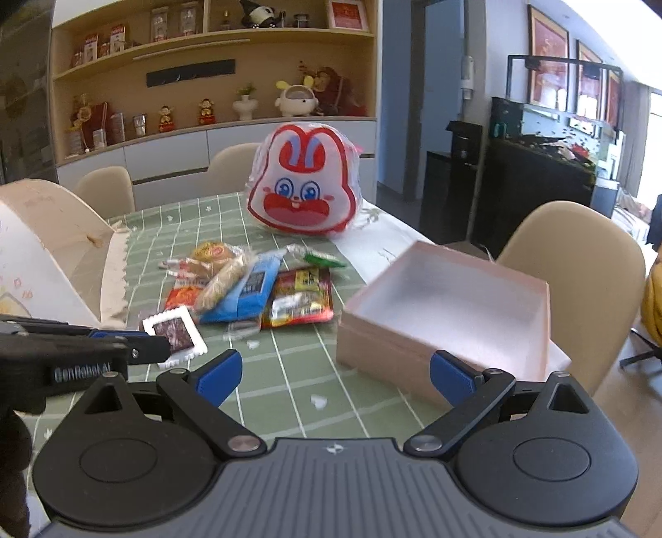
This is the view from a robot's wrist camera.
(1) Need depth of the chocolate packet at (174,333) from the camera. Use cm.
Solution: 32.1
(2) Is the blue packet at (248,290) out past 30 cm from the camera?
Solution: yes
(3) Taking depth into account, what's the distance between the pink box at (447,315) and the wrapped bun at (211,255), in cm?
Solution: 33.7
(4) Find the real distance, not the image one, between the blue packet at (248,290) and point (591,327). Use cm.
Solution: 64.4
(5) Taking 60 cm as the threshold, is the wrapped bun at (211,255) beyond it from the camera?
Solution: no
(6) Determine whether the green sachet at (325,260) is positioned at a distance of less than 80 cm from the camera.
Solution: yes
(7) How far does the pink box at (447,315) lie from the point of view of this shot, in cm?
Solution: 38.4
